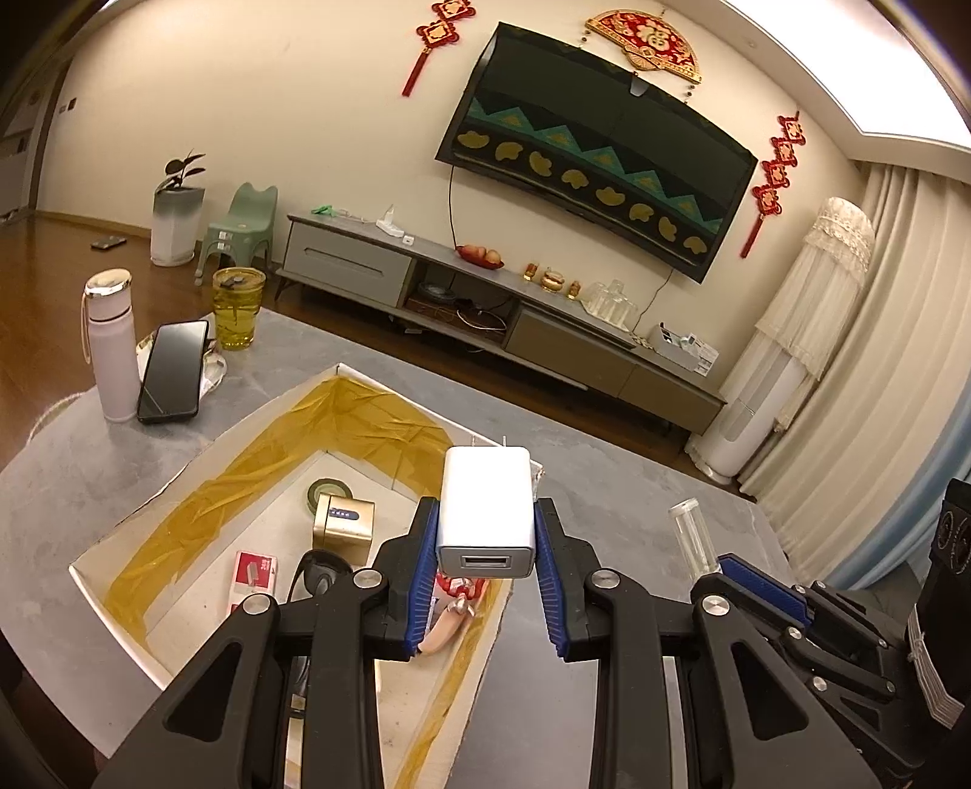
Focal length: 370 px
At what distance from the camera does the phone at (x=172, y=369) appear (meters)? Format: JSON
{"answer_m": 0.349}
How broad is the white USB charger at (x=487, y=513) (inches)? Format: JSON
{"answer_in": 1.2}
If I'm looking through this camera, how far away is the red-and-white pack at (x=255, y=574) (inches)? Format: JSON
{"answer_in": 9.5}
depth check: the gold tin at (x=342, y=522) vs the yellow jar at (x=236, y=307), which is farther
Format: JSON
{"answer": "yellow jar"}
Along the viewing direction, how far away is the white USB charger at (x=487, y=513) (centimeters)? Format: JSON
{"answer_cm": 11.0}
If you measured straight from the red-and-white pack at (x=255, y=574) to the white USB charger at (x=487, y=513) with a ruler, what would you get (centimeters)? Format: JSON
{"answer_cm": 25.3}
